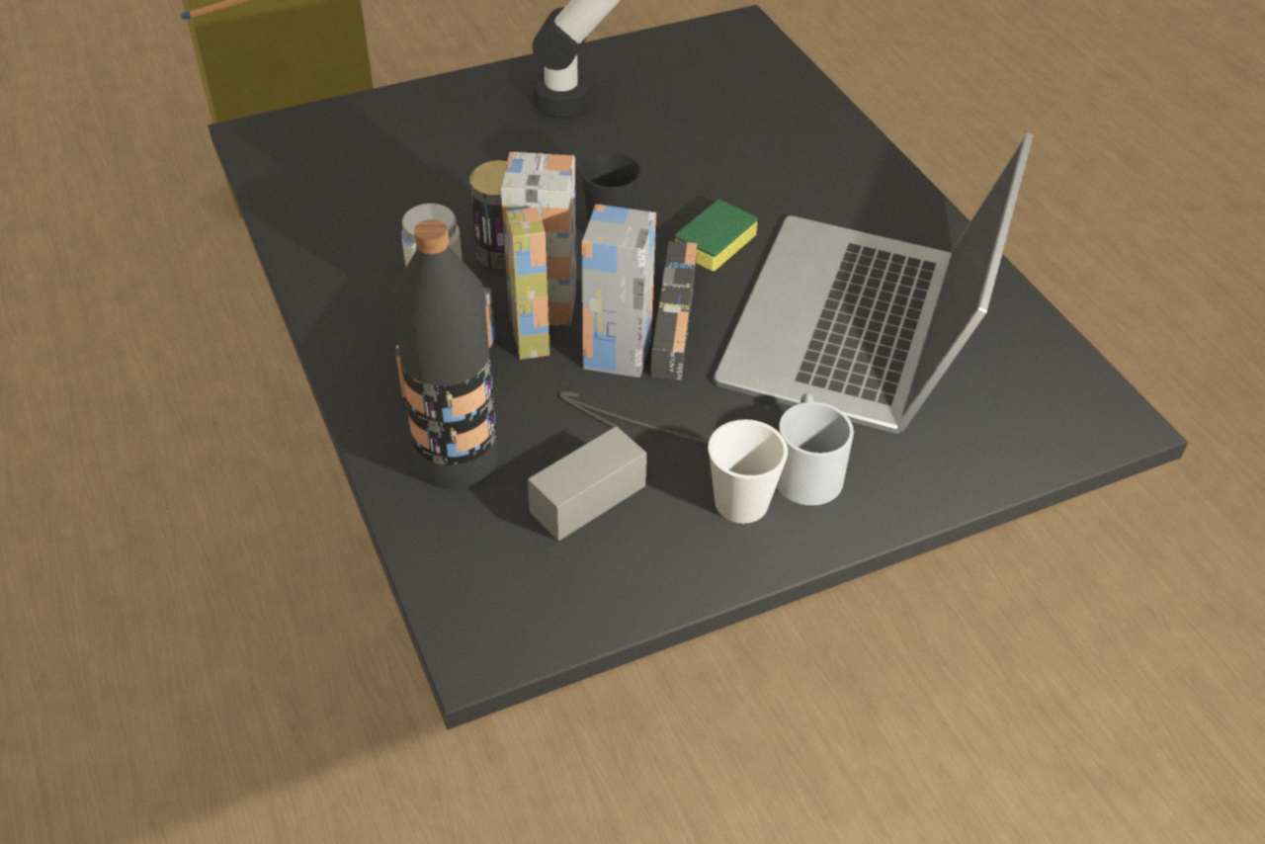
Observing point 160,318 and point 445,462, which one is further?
point 160,318

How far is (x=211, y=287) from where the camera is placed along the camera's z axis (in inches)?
110.58

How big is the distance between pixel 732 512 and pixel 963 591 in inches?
41.74

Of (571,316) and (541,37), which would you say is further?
(541,37)

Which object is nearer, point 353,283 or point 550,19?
point 353,283

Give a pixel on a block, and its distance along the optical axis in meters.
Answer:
(587,482), 1.347 meters

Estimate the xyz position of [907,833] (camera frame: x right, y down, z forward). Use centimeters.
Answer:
(41.0, 61.3, 199.5)

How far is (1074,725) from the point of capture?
6.975 feet

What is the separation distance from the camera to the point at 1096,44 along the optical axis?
11.615ft

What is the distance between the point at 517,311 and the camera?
1491 mm

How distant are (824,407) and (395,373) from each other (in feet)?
1.61

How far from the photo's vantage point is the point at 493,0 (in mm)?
3638

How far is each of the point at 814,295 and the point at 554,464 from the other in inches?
17.22

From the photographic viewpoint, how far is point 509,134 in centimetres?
185.2

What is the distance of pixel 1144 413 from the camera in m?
1.50

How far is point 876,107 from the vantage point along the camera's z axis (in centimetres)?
331.9

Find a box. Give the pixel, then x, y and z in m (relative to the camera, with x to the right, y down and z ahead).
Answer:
[618,290], at (-0.015, -0.142, 1.439)

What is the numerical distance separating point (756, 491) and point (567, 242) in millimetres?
368

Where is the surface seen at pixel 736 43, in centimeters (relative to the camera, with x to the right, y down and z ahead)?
(15.8, -57.2, 202.6)
